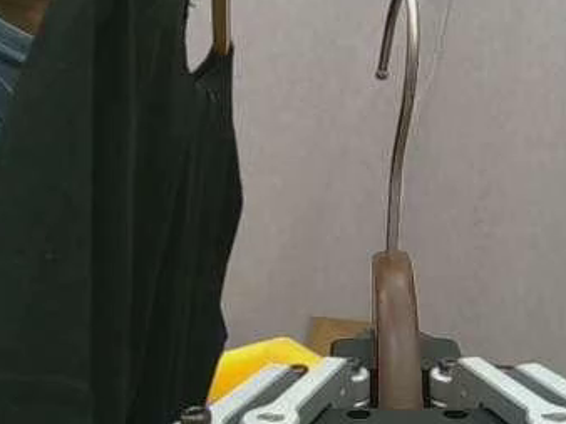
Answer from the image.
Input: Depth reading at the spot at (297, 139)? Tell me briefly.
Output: 2.17 meters, roughly.
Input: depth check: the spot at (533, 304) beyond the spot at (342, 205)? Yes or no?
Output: No
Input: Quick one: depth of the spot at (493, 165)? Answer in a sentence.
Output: I'd estimate 1.76 meters.
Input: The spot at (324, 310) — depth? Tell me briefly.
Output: Roughly 2.24 meters.
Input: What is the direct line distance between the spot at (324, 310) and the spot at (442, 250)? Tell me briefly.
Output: Around 0.55 meters.
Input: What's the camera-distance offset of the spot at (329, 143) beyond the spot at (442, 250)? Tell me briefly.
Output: By about 0.36 meters.
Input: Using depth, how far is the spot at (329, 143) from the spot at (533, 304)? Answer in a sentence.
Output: They're about 0.97 meters apart.
